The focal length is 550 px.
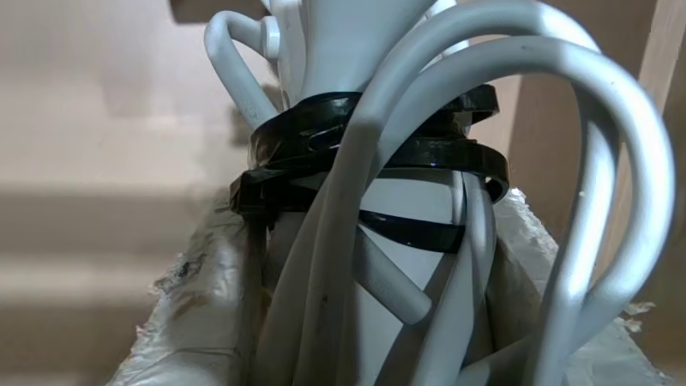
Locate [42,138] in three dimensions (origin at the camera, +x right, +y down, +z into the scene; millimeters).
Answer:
(-188, -34, 344)

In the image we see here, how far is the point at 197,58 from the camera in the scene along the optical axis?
34.8 cm

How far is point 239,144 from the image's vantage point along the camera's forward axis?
1.198 ft

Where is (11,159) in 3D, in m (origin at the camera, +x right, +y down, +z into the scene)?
(-0.208, -0.021, 0.343)

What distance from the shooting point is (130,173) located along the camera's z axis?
0.36 meters

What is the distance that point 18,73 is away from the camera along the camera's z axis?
33.2 cm

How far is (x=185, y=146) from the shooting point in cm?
36.0

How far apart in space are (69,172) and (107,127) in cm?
3.9

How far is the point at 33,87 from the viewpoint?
336 millimetres

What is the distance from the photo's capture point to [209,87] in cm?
35.3

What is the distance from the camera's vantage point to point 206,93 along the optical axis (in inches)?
13.94

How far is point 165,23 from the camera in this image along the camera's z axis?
0.34 meters

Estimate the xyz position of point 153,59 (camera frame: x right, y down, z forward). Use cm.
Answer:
(-11.6, -8.1, 34.4)

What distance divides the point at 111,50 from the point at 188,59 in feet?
0.15
